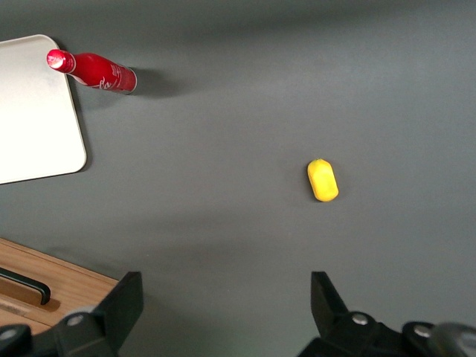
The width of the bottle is 52mm.
